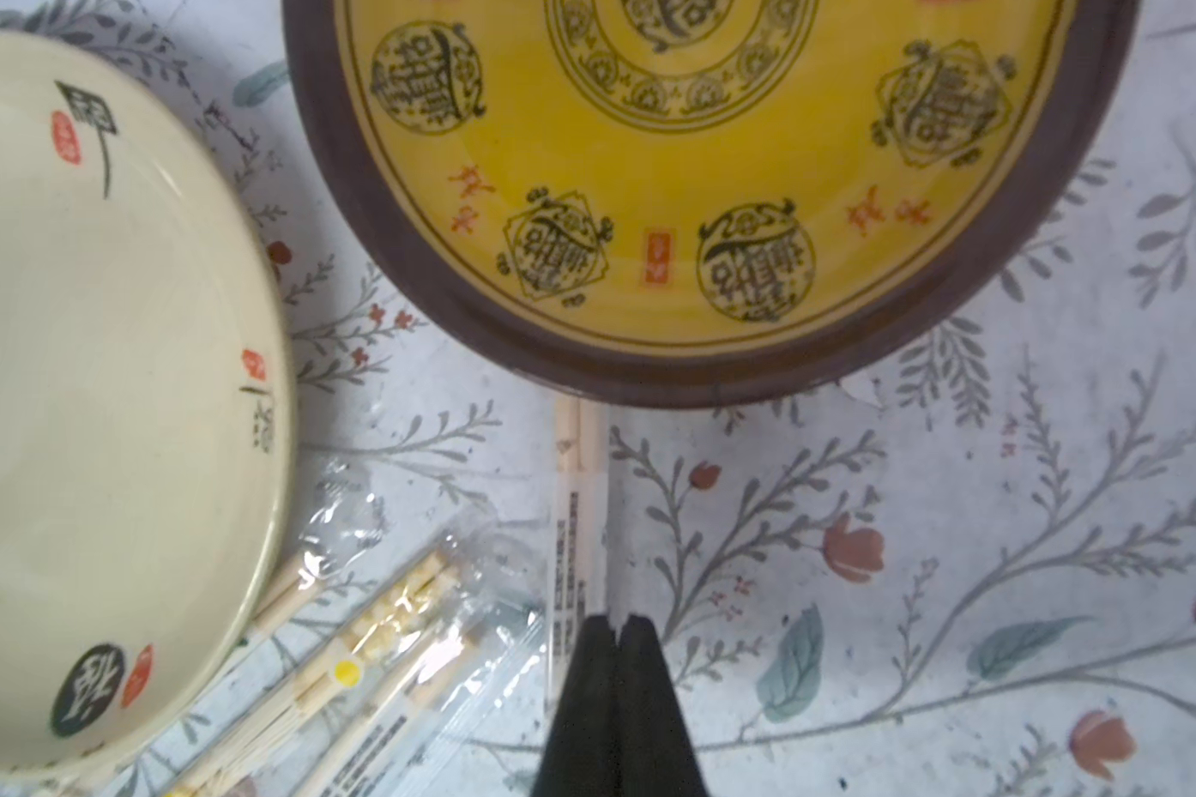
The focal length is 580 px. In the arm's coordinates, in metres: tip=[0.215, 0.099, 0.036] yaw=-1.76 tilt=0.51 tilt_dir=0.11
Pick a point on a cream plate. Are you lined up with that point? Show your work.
Cream plate: at (50, 377)
Spot straight below the gripper: (643, 581)
Error right in the picture ≈ -0.146 m
Error up in the picture ≈ 0.038 m
Picture right, in the arm's axes = (cos(yaw), sin(yaw)) = (cos(-1.76), sin(-1.76)) = (-0.188, -0.982)
Picture up, in the arm's axes = (-sin(yaw), cos(yaw)) = (0.982, -0.188)
Move = error right × picture right + error up × picture up = -0.146 × (-0.188, -0.982) + 0.038 × (0.982, -0.188) = (0.065, 0.136) m
New position = tip + move = (0.215, 0.099) + (0.065, 0.136) = (0.280, 0.235) m
Distance to move = √(0.065² + 0.136²) = 0.151 m
Lined up (within 0.02 m)? 0.151 ≥ 0.02, so no
